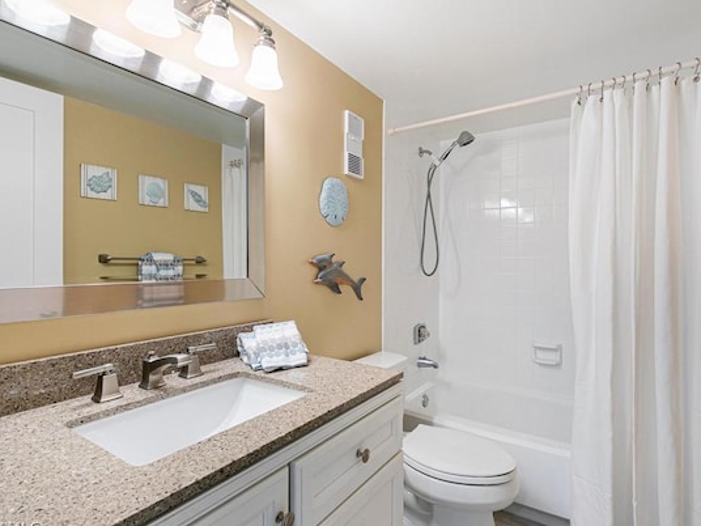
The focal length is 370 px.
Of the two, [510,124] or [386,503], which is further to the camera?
[510,124]

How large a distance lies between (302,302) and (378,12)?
3.86ft

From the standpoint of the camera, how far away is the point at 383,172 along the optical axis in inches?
83.8

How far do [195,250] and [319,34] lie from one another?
1.03m

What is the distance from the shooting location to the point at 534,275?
2473 millimetres

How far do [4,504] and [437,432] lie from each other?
1.70 meters

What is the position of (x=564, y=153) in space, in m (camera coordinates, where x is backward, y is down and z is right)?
(-2.36, -0.72, 1.42)

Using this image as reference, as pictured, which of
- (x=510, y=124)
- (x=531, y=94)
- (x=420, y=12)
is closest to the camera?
(x=420, y=12)

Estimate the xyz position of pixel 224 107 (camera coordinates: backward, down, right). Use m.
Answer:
(-1.29, -0.54, -0.43)

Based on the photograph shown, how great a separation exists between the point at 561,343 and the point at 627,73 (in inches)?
62.5

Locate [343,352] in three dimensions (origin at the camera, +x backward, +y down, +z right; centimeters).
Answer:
(-181, 44, -3)

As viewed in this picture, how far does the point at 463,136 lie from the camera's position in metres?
2.23

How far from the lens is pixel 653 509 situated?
146 centimetres

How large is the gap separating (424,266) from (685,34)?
175cm

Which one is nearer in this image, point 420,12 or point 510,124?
point 420,12

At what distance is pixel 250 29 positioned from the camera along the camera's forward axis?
1.35m

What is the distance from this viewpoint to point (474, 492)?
1477 millimetres

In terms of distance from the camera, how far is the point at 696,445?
135cm

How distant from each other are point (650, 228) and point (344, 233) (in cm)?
133

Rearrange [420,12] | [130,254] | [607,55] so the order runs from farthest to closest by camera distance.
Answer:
[607,55] → [420,12] → [130,254]

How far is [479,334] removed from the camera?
8.75 feet

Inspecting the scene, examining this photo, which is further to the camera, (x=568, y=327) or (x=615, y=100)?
(x=568, y=327)

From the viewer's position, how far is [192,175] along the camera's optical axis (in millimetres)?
1218
